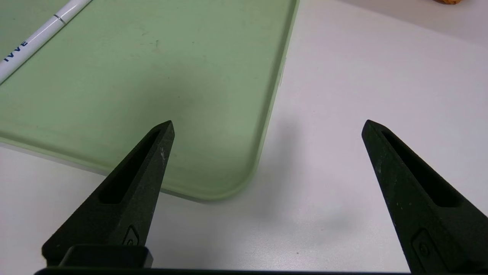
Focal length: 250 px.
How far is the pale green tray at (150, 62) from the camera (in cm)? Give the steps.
Actual size ≈ 19.1 cm
Edges: (43, 46), (271, 106)
Size in pixels = √((271 − 43)² + (106 − 46)²) = 236 px
Depth = focal length × actual size / size in pixels = 250 × 19.1 / 236 = 20.2 cm
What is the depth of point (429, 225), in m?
0.07
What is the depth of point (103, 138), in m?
0.18
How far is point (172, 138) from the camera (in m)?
0.12
